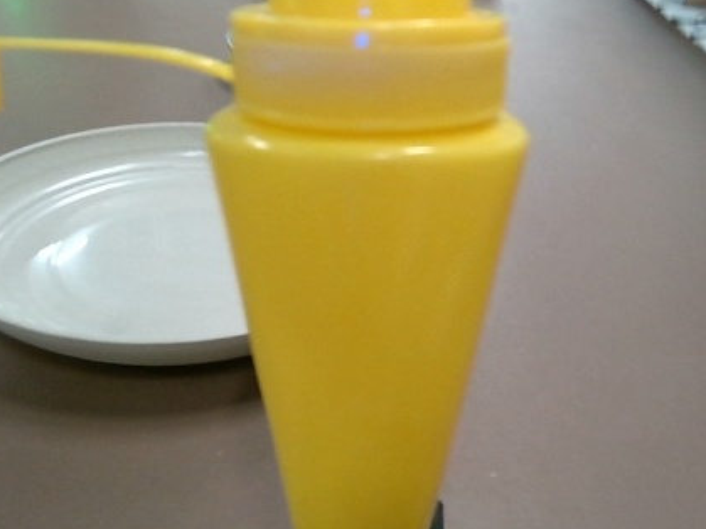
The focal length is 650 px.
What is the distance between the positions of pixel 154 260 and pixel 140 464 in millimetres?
113

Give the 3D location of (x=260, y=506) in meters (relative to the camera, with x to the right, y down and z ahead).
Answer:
(-0.028, 0.073, 0.197)

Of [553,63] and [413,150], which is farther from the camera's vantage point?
[553,63]

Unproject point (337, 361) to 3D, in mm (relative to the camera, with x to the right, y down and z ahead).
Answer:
(-2, 11, 76)

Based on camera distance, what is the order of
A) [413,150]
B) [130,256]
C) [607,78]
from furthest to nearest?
[607,78]
[130,256]
[413,150]

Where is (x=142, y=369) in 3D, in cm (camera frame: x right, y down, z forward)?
(-7.6, 3.9, 24.5)

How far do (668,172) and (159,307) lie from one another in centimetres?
36.7

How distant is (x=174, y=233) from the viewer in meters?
0.319

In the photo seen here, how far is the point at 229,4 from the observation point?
2.509 ft

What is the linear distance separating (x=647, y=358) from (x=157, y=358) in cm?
19.8

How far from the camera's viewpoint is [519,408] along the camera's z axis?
0.238 metres

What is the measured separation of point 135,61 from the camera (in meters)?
0.559

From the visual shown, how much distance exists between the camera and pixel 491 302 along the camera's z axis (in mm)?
298

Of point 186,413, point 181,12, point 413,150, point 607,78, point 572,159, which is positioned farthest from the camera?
point 181,12

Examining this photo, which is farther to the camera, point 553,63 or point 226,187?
point 553,63

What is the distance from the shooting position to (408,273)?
0.231 ft

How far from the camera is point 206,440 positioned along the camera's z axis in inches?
8.58

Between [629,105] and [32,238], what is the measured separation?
1.665 ft

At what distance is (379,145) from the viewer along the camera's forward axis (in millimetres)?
68

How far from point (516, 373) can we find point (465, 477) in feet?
0.198

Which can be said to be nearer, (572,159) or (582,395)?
(582,395)

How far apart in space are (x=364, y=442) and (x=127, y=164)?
314 mm

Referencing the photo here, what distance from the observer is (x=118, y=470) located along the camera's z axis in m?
0.206
